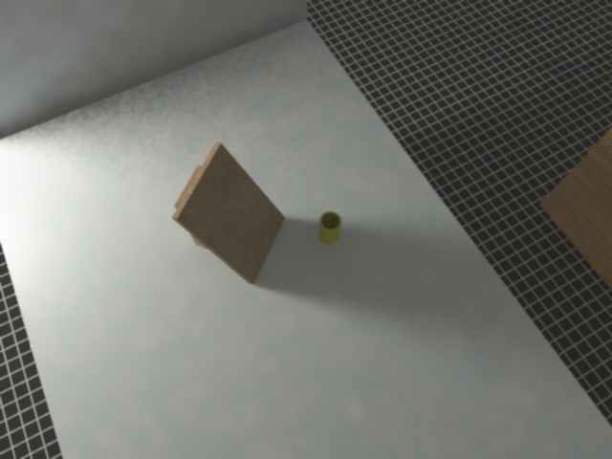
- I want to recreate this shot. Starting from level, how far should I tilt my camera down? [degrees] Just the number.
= 65
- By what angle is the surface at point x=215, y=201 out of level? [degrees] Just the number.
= 62
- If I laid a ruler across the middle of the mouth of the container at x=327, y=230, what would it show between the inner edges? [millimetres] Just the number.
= 36
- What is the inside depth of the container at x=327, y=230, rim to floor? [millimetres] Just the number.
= 66
